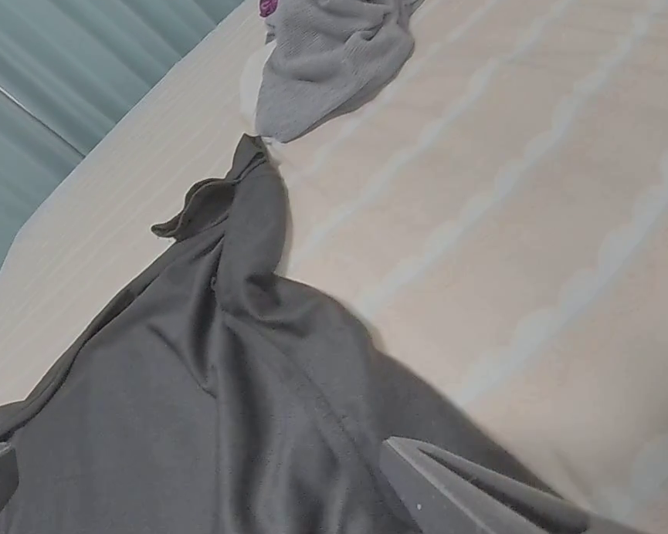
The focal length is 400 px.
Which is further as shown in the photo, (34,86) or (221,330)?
(34,86)

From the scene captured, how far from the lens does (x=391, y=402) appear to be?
0.642 feet

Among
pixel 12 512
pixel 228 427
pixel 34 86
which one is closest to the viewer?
pixel 228 427

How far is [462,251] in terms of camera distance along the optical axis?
0.232m

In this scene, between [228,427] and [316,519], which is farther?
[228,427]

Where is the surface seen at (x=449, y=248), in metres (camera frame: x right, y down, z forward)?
(0.067, -0.010, 0.238)

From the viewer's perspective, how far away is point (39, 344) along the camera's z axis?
0.462m

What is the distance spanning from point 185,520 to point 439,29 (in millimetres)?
456

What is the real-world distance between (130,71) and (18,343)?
48.62 inches

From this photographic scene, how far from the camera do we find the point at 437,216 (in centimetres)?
25.3

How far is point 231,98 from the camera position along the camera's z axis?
576 mm

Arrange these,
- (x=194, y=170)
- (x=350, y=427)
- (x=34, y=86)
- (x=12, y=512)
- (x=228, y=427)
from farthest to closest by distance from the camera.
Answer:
(x=34, y=86), (x=194, y=170), (x=12, y=512), (x=228, y=427), (x=350, y=427)

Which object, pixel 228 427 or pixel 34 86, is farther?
pixel 34 86

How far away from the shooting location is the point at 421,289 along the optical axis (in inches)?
9.13

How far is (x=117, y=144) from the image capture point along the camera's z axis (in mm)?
925

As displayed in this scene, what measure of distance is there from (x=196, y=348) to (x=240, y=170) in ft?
0.554

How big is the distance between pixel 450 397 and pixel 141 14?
1604mm

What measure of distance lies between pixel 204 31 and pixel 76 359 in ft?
4.674

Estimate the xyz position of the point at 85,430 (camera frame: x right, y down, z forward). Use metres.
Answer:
(-0.211, 0.153, 0.294)

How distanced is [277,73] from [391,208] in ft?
0.718

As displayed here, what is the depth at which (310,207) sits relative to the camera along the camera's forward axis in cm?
32.1

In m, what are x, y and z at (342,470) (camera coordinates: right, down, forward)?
(0.009, 0.097, 0.187)

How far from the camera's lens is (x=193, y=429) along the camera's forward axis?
0.245 meters
